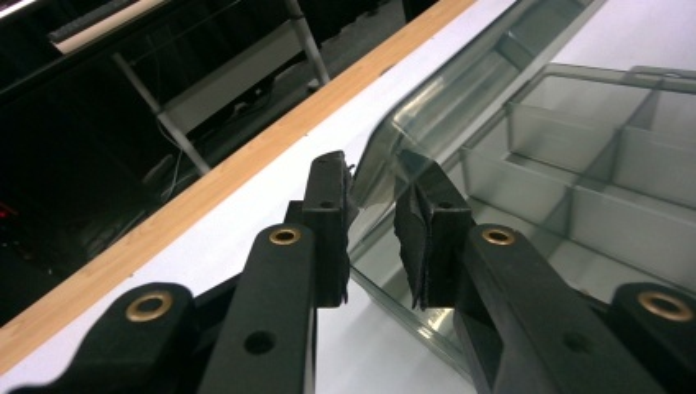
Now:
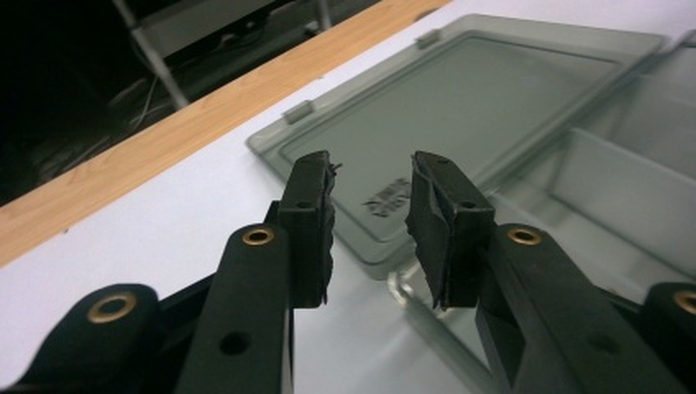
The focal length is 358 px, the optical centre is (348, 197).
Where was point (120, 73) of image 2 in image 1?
[150, 152]
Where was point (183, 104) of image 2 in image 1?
[205, 170]
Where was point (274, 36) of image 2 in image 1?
[281, 98]
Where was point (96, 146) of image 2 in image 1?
[133, 221]
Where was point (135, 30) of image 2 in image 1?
[160, 114]
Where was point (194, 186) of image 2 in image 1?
[219, 229]
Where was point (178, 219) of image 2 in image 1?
[210, 254]
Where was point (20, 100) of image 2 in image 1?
[69, 190]
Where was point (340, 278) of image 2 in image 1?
hidden
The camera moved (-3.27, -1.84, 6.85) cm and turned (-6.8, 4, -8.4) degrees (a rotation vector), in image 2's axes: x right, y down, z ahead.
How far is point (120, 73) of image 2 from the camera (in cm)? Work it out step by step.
In image 1: (150, 152)
Lens distortion: small
Without the rotation = (150, 152) rotated by (6.8, -4, 8.4) degrees = (123, 72)
Shift in x = 123 - 120 = 3 px, too small to triangulate
Depth by eye ~ 147.3 cm
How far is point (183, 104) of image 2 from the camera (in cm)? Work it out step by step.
In image 1: (205, 170)
Lens distortion: small
Without the rotation = (205, 170) rotated by (6.8, -4, 8.4) degrees = (181, 102)
Shift in x = 181 - 183 = -2 px, too small to triangulate
Depth by eye ~ 145.6 cm
